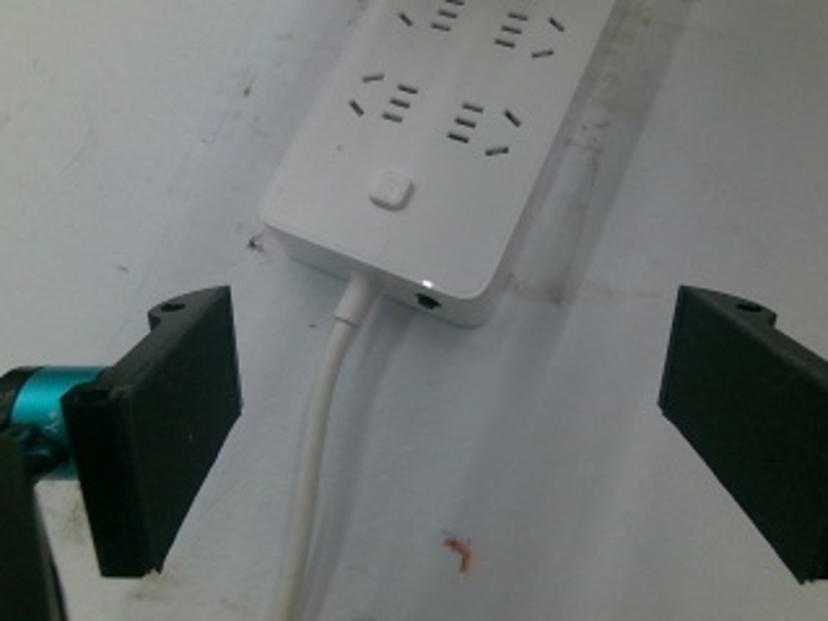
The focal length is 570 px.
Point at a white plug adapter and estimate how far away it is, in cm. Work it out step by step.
Pixel: (421, 162)
Opposite edges: (331, 80), (551, 168)
Size in pixels = √((551 − 331)² + (168 − 80)²) = 237 px
True size ≈ 8.6 cm
Distance = focal length × true size ÷ size in pixels = 570 × 8.6 ÷ 237 = 20.7 cm
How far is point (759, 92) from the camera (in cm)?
21.3
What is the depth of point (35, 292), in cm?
23.5
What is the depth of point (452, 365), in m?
0.20
